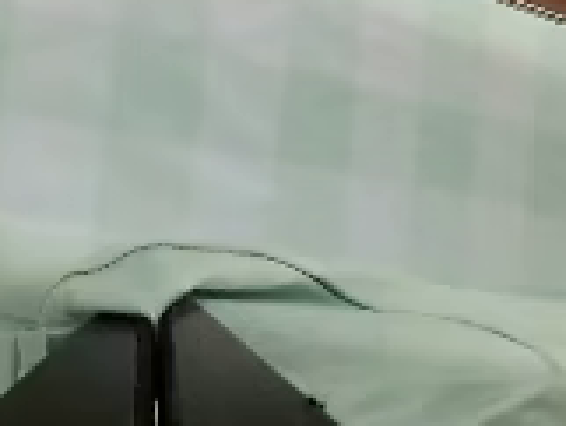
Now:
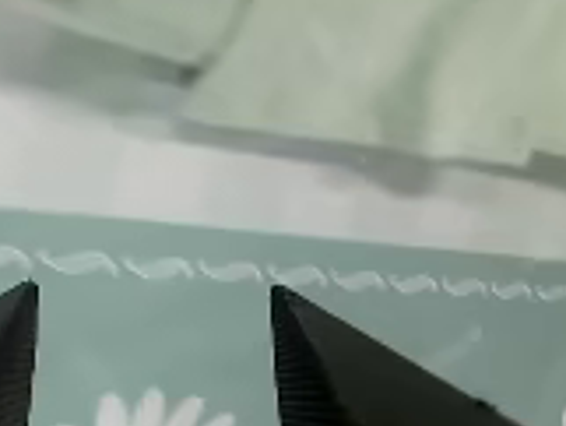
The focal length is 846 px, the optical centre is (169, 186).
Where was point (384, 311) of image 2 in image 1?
out of view
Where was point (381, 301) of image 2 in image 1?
out of view
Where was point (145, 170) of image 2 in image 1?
out of view
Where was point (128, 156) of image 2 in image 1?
out of view
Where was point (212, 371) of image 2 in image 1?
out of view
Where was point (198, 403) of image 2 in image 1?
out of view
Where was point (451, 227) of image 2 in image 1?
out of view
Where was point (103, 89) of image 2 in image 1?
out of view
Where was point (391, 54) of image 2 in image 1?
out of view
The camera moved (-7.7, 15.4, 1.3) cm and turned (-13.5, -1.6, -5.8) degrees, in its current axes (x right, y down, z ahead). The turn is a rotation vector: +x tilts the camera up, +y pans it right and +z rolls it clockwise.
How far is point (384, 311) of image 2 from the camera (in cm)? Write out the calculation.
Same point in image 1: out of view, so can't triangulate
Depth by eye ~ 39.6 cm
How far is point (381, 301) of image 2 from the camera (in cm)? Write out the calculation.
Same point in image 1: out of view, so can't triangulate
Depth by eye ~ 39.4 cm
